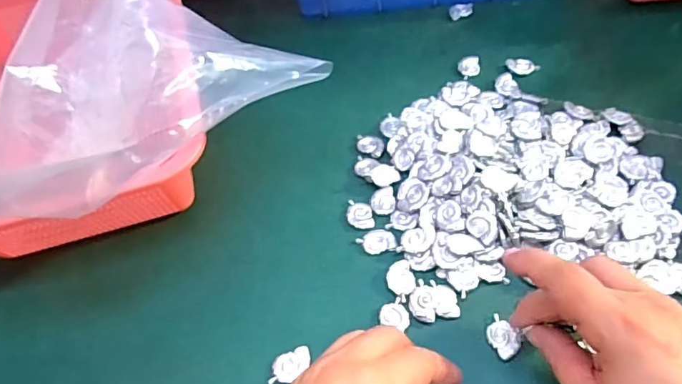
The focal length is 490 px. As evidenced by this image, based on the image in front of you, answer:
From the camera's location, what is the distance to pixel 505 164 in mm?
359

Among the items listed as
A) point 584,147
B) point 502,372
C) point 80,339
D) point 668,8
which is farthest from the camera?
point 668,8

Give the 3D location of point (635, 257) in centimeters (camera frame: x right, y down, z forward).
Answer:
(18.6, 4.1, 30.4)

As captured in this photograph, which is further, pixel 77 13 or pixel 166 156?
pixel 77 13

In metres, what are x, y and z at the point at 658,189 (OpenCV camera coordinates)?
(0.224, -0.002, 0.340)

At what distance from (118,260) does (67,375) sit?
0.274 feet

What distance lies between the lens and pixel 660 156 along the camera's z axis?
36.8cm

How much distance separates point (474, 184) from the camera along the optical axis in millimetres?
339

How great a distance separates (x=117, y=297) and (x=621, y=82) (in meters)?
0.439

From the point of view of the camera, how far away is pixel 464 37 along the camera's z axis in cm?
47.1

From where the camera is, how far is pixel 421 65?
17.97 inches

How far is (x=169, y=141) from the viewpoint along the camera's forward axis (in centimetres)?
31.7

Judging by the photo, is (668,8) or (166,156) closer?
(166,156)

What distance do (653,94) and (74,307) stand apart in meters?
0.481

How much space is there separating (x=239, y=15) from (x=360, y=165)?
232mm

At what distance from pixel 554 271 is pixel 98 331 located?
29.2 centimetres

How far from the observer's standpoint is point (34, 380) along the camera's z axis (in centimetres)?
31.6

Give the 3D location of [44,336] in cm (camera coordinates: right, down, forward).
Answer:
(-19.8, 9.7, 33.6)

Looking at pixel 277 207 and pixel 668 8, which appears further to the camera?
pixel 668 8

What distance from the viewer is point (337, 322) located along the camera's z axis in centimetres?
31.8

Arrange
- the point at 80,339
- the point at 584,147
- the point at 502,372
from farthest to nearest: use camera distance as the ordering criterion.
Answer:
the point at 584,147
the point at 80,339
the point at 502,372

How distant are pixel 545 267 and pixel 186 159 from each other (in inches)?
8.78

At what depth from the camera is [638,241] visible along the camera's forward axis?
314mm
